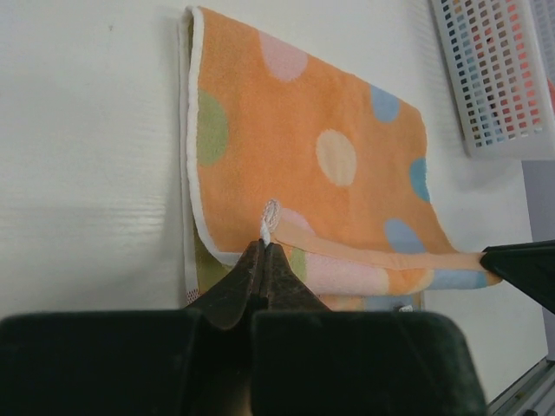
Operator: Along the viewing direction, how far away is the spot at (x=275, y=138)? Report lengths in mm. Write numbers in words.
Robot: Two hundred twenty-six millimetres
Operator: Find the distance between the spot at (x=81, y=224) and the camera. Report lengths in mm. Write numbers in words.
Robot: One hundred fifty-five millimetres
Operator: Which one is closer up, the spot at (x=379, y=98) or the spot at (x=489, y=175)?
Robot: The spot at (x=379, y=98)
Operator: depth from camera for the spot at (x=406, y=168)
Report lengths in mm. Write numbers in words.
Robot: Three hundred twenty-two millimetres
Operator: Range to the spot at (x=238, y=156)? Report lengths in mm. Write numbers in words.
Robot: Two hundred five millimetres
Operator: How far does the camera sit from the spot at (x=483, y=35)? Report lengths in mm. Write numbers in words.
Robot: Three hundred ninety-three millimetres
